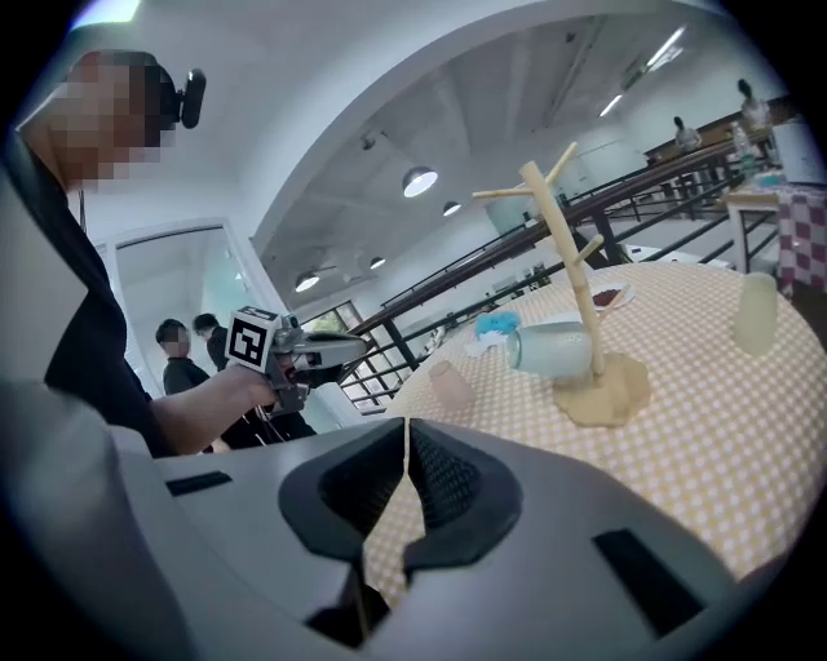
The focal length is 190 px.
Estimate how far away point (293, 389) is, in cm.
24.8
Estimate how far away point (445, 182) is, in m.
4.71
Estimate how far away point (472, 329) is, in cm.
76.6
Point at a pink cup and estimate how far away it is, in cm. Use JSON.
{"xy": [451, 386], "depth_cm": 41.2}
